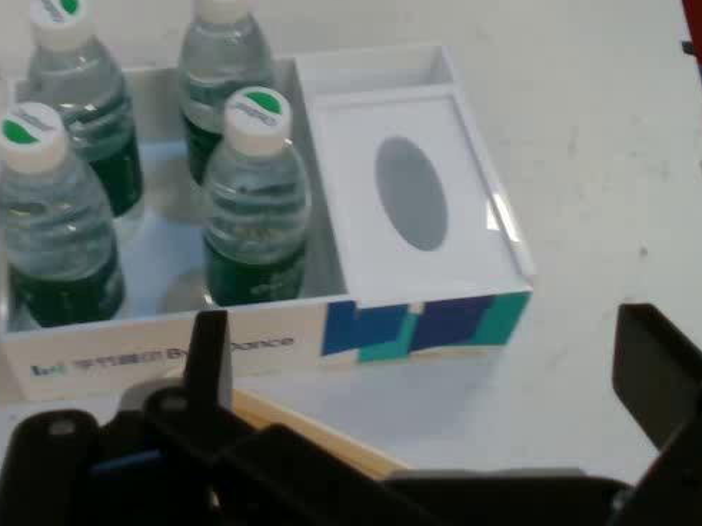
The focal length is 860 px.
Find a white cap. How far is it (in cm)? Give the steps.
Pixel: (256, 112)
Edge pixels: (257, 87), (257, 156)
Size in pixels = 156 - 87 = 69 px
Real size: about 3.4 cm
Depth = focal length * real size / size in pixels = 860 * 3.4 / 69 = 42.4 cm
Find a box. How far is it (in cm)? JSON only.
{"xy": [383, 298], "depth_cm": 48.2}
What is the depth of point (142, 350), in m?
0.492
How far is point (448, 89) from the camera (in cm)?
57.3
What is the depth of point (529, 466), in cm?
49.9
